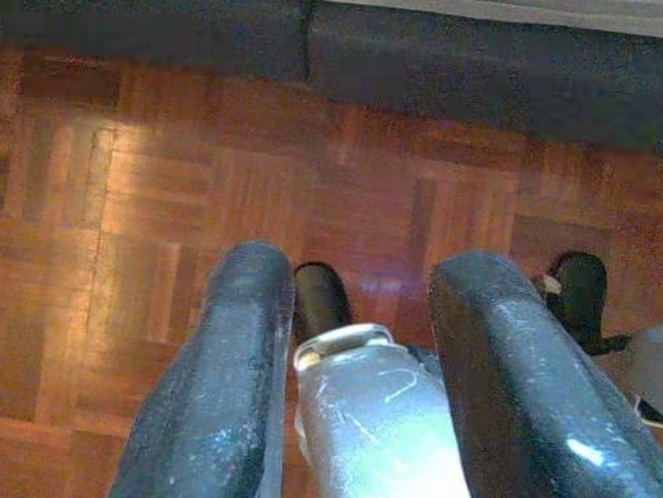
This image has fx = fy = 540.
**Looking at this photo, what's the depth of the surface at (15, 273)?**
Around 26.5 inches

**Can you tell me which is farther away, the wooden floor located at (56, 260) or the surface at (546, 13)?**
The wooden floor located at (56, 260)

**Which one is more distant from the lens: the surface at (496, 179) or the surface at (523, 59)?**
The surface at (496, 179)

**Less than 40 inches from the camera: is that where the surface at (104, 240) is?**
Yes

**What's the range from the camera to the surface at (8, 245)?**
Around 26.5 inches

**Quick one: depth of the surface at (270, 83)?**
Around 26.3 inches

